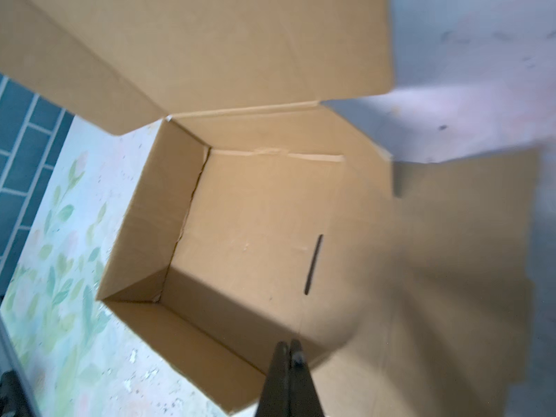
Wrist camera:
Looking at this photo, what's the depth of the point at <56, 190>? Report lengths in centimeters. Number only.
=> 44.2
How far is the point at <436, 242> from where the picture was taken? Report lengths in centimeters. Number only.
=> 12.7
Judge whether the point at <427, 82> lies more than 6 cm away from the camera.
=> Yes.
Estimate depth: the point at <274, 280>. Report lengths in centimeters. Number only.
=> 17.1
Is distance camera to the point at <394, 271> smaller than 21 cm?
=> Yes.
